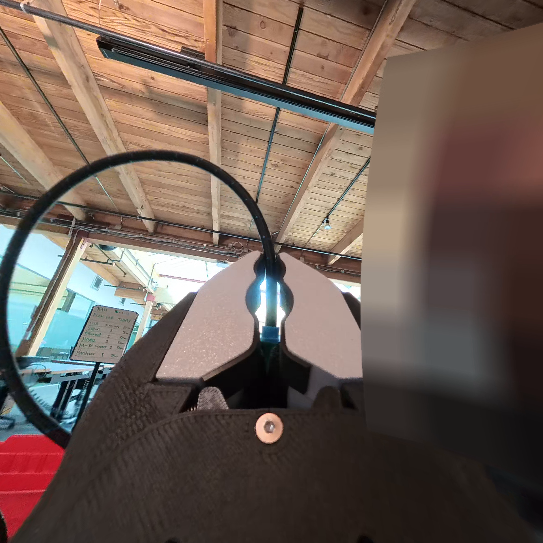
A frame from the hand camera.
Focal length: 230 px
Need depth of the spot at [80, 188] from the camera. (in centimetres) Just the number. 386.6
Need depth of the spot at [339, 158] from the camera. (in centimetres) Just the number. 286.6
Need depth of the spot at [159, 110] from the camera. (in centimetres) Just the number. 251.2
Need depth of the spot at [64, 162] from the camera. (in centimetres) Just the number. 334.6
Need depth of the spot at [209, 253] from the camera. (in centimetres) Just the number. 469.4
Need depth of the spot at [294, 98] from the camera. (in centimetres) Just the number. 191.5
